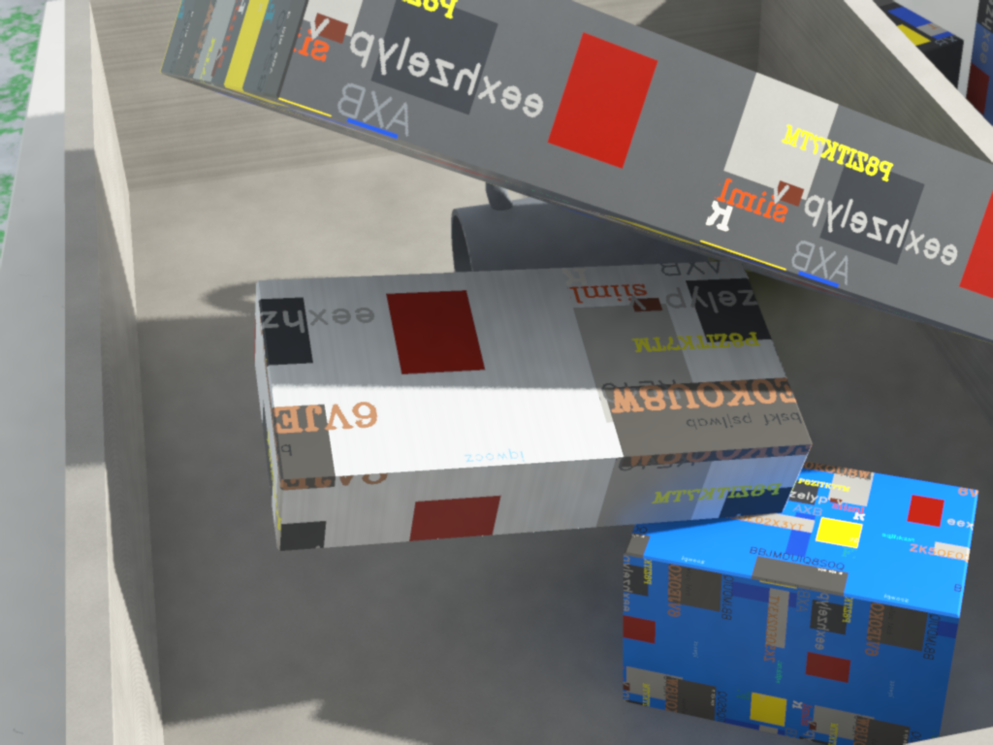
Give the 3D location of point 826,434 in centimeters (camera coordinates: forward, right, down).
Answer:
(75.0, 14.8, 2.8)

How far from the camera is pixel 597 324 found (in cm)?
59.0

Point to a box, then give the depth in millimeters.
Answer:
(805,610), 571 millimeters

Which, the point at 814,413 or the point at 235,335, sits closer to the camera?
the point at 814,413

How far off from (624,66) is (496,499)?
149 mm

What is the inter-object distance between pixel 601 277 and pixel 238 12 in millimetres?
159

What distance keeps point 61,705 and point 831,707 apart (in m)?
0.29

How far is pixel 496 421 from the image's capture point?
0.56 meters

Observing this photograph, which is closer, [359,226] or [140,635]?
[140,635]

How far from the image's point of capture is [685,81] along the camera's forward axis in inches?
20.25

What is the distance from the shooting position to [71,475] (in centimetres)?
56.6

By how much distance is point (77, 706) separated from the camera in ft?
1.58

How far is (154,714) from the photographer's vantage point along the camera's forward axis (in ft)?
1.98

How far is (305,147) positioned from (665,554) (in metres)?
0.46

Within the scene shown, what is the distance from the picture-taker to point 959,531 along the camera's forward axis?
0.58 m

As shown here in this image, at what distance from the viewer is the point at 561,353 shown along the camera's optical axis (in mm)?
579

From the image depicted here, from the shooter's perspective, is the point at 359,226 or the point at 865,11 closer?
the point at 865,11

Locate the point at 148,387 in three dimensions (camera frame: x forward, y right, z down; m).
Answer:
(0.800, -0.167, 0.007)
